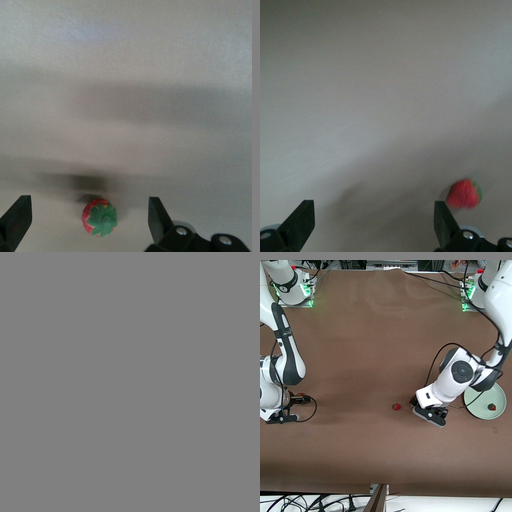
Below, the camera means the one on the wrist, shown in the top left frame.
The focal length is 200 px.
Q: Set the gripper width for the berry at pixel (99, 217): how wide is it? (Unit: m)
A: approx. 0.03 m
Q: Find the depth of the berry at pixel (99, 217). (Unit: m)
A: approx. 0.17 m
